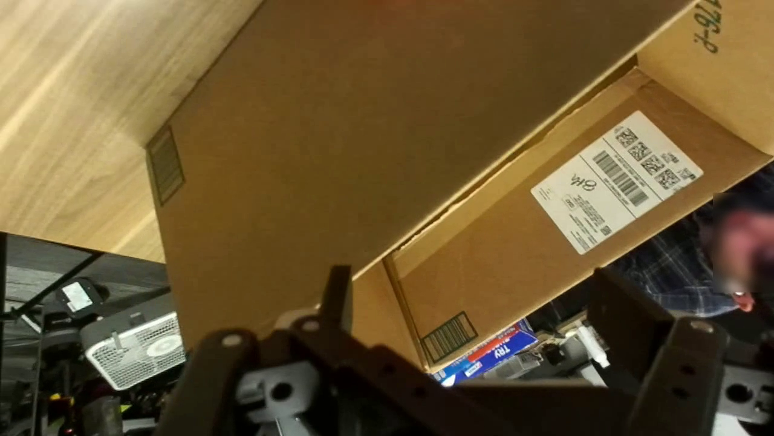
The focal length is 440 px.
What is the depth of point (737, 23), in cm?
32.3
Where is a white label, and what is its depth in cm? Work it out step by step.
Pixel: (632, 168)
Edge pixels: (590, 145), (641, 215)
Span in pixels = √((641 - 590)² + (215 - 145)²) = 87 px
Physical span ≈ 9.9 cm
Depth = focal length × physical span / span in pixels = 440 × 9.9 / 87 = 50.1 cm
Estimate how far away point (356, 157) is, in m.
0.282
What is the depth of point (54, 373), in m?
2.034
